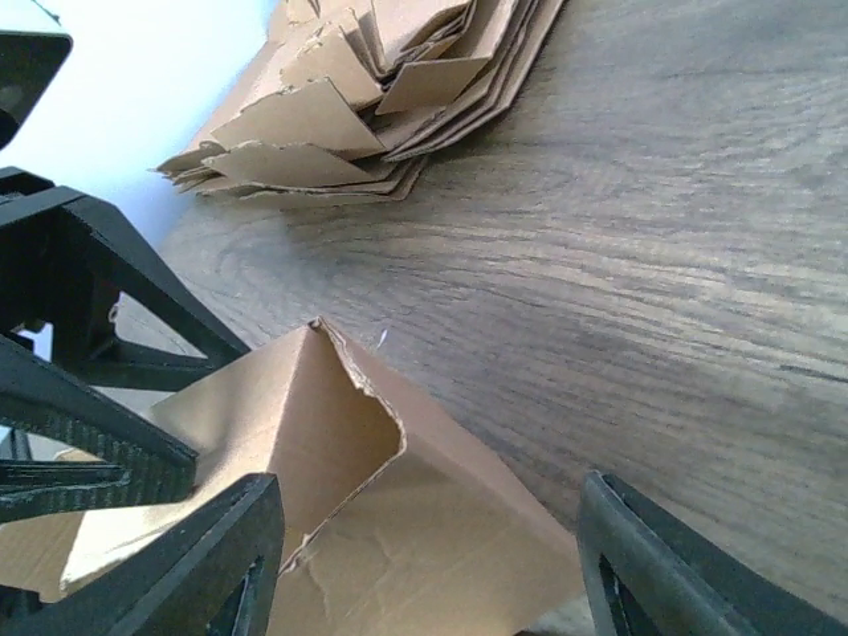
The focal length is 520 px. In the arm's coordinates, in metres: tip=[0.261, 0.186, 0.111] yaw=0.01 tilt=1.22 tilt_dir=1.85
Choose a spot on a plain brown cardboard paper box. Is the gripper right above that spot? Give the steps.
Plain brown cardboard paper box: pixel (416, 537)
Where the gripper would land: (617, 602)
Error right in the image ≈ -0.021 m
Error up in the image ≈ 0.003 m
Image right, in the arm's axes = (cos(yaw), sin(yaw)) = (cos(0.01), sin(0.01)) = (1.000, 0.010)
Image up, in the arm's axes = (-sin(yaw), cos(yaw)) = (-0.010, 1.000)
Move = error right × image right + error up × image up = -0.021 × (1.000, 0.010) + 0.003 × (-0.010, 1.000) = (-0.021, 0.003) m
New position = tip + move = (0.261, 0.186) + (-0.021, 0.003) = (0.240, 0.189) m
Distance to move = √((-0.021)² + 0.003²) = 0.021 m
Lined up (within 0.02 m)? 0.021 ≥ 0.02, so no
